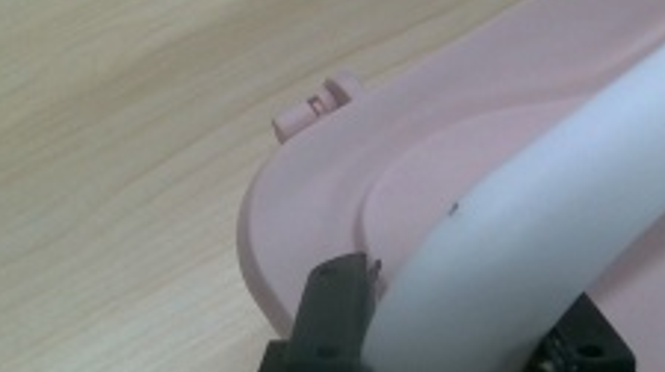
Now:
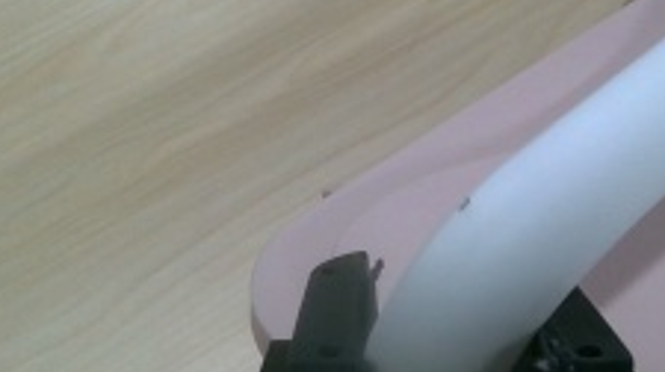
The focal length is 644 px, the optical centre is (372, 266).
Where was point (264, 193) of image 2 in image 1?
[259, 97]
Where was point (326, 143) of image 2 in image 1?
[331, 43]
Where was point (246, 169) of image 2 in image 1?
[240, 69]
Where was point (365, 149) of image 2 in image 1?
[375, 52]
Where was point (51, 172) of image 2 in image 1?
[20, 63]
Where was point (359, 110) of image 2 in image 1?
[370, 7]
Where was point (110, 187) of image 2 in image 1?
[86, 83]
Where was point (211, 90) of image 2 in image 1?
out of view
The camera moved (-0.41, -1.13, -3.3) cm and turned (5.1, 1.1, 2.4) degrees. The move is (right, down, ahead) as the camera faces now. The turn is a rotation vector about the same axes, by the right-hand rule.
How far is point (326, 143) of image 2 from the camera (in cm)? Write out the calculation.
In image 1: (331, 43)
Lens distortion: small
Without the rotation = (331, 43) rotated by (-5.1, -1.1, -2.4) degrees = (312, 107)
Disparity in y = 107 − 143 = -36 px
Pixels from centre = 107 − 266 = -159 px
Depth = (focal length × move down − pixels from centre × move ahead) ÷ disparity = (644 × (-1.13) − (-159) × (-3.3)) ÷ (-36) = (-727.72 − 524.7) ÷ (-36) = -1252.42 ÷ (-36) = 34.8 cm
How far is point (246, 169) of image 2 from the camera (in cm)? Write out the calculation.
In image 1: (240, 69)
Lens distortion: small
Without the rotation = (240, 69) rotated by (-5.1, -1.1, -2.4) degrees = (223, 135)
Disparity in y = 135 − 169 = -34 px
Pixels from centre = 135 − 266 = -131 px
Depth = (focal length × move down − pixels from centre × move ahead) ÷ disparity = (644 × (-1.13) − (-131) × (-3.3)) ÷ (-34) = (-727.72 − 432.3) ÷ (-34) = -1160.02 ÷ (-34) = 34.1 cm
